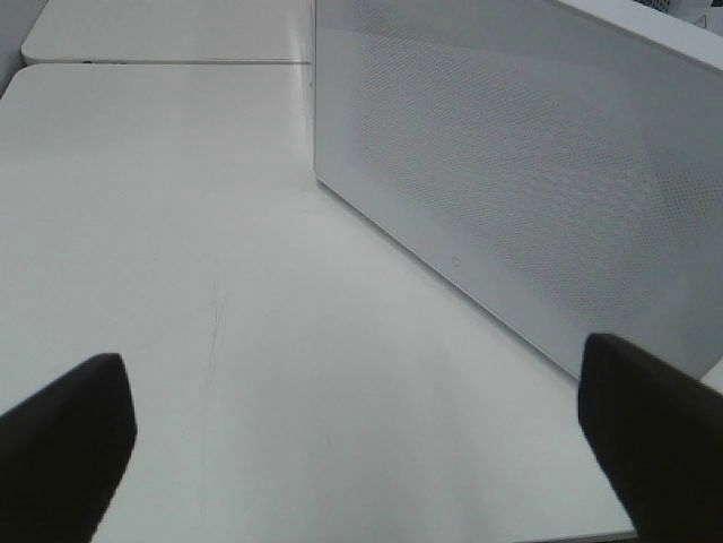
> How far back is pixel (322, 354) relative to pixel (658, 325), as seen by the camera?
Roughly 9.1 centimetres
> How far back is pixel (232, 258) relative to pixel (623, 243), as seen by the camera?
Roughly 16.2 centimetres
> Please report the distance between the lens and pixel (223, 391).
Roughly 40.6 centimetres
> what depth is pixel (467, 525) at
Roughly 35.3 centimetres
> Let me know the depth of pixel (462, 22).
Roughly 33.9 centimetres
